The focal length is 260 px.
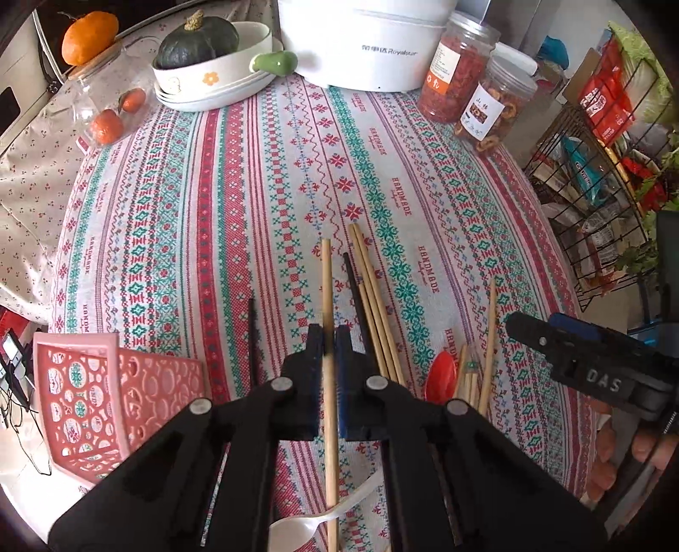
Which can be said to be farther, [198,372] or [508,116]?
[508,116]

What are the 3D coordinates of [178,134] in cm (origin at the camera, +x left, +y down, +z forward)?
(16.8, -14.9, 23.1)

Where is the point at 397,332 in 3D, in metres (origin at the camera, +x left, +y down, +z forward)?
(-0.049, 0.046, 0.177)

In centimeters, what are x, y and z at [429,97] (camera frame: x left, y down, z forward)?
(-12.0, -20.0, 24.4)

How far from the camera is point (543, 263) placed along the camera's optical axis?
203mm

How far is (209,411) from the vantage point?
0.211 feet

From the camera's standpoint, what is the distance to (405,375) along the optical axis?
0.17m

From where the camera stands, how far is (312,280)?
18.8cm

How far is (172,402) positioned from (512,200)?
347 mm

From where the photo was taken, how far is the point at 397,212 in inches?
8.41

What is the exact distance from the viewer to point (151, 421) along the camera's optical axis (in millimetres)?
82

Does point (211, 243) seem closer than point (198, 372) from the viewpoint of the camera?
No

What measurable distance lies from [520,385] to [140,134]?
48.4 centimetres

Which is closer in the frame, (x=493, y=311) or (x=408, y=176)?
(x=493, y=311)

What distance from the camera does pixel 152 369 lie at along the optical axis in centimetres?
9.8

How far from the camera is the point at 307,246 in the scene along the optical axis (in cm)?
19.7

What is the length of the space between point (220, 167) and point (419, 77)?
9.96 inches

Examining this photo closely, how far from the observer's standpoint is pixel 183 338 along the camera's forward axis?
16.6 cm

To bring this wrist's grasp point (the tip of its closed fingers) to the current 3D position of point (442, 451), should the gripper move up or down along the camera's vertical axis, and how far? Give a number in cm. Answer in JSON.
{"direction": "down", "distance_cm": 2.0}

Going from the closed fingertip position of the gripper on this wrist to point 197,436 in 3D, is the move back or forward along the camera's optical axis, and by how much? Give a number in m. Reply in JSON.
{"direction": "back", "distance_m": 0.077}

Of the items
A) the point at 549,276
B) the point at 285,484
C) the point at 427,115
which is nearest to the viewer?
the point at 285,484

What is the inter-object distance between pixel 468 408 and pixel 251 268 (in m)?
0.17

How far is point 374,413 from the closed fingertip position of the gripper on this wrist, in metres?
0.06

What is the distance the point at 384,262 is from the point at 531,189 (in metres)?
0.23

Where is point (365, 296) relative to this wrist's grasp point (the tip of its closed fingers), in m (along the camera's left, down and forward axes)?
(-0.027, -0.014, 0.054)

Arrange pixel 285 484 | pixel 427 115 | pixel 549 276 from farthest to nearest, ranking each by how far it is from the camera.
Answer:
pixel 427 115 > pixel 549 276 > pixel 285 484

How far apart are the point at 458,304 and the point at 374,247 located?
3.21 inches
